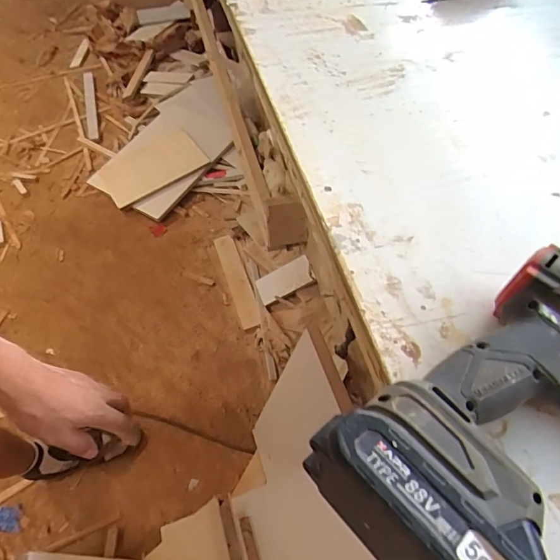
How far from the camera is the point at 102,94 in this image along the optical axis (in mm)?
1895

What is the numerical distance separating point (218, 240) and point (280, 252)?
248mm

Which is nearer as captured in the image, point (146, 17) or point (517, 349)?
point (517, 349)

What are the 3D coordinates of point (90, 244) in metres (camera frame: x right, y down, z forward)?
(-0.613, -0.115, 1.389)

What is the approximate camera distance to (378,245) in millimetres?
362

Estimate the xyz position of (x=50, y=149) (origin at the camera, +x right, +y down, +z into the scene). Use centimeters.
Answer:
(-89.1, -50.5, 166.4)

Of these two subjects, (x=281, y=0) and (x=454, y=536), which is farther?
(x=281, y=0)

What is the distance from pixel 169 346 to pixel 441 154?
937 millimetres

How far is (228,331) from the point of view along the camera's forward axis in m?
1.191

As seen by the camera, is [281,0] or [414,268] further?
[281,0]

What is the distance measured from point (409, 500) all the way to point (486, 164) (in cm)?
35.4

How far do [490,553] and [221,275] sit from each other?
1.179m

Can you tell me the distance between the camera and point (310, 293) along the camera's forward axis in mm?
1181

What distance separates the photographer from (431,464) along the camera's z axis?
0.190 m

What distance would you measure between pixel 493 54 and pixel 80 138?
1.590 metres

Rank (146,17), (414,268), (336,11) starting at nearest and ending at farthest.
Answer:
(414,268) < (336,11) < (146,17)

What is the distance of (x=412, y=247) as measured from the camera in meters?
0.361

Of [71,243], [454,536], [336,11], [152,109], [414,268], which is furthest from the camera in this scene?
[152,109]

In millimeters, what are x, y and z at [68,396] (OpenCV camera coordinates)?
(-204, 112, 414)

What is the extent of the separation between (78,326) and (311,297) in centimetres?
66.8

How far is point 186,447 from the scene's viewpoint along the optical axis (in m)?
1.013

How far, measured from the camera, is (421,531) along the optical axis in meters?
0.173

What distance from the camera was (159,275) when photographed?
1337 mm
